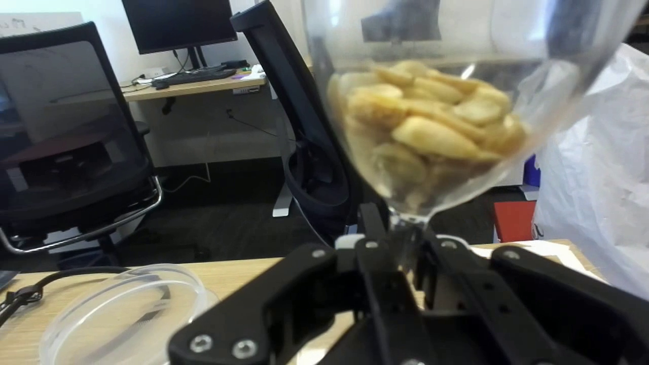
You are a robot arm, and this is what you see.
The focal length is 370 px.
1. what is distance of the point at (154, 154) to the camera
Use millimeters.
about 3061 millimeters
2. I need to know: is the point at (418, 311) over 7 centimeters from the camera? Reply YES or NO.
YES
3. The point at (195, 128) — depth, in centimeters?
about 291.4 centimeters
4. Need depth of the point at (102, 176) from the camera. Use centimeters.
about 156.1 centimeters
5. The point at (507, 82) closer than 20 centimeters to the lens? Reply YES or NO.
YES
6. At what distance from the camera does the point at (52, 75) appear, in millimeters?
about 1313 millimeters
